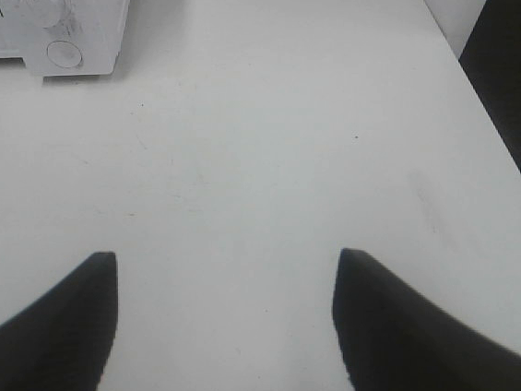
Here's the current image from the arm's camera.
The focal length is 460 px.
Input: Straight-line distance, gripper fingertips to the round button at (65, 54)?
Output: 43.4 centimetres
